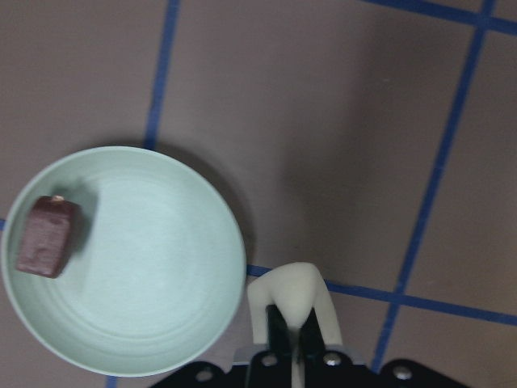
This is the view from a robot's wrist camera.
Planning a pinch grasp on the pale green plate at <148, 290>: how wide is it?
Approximately 7.7in.
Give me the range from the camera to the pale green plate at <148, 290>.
Somewhere near 13.1in.
